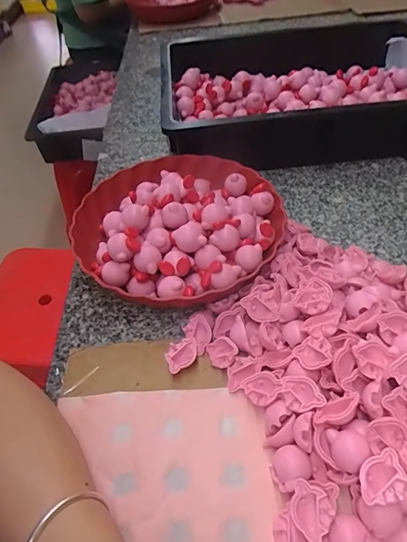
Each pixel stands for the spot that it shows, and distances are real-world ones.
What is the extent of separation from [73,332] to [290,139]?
1.201 ft

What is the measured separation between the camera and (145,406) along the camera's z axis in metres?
0.35

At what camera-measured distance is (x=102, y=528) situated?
0.25m

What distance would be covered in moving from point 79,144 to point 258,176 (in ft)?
2.11

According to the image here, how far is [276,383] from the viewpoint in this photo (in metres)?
0.34

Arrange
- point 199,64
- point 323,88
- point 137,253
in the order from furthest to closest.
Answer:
point 199,64
point 323,88
point 137,253

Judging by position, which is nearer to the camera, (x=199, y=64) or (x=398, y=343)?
(x=398, y=343)

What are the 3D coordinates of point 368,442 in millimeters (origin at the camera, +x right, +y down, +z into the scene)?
(116, 120, 281)

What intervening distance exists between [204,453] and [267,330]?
4.68 inches

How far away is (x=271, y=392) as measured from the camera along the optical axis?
335mm

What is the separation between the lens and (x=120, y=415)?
1.151 feet

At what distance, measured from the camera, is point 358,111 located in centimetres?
52.2

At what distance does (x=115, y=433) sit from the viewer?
342 mm

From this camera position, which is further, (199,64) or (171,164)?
(199,64)

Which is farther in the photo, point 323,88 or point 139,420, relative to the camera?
point 323,88

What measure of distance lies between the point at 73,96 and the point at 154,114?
0.58 metres

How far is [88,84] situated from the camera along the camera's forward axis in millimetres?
1169

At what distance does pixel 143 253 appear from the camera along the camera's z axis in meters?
0.40

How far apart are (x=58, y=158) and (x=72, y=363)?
763mm

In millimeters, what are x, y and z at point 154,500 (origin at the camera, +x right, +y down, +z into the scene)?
(-37, 175, 306)

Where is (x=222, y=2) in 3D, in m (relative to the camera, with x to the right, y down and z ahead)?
(0.049, -0.685, 1.023)

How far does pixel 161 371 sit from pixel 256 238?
0.18 meters

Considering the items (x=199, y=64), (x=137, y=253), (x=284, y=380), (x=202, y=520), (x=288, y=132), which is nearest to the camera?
(x=202, y=520)
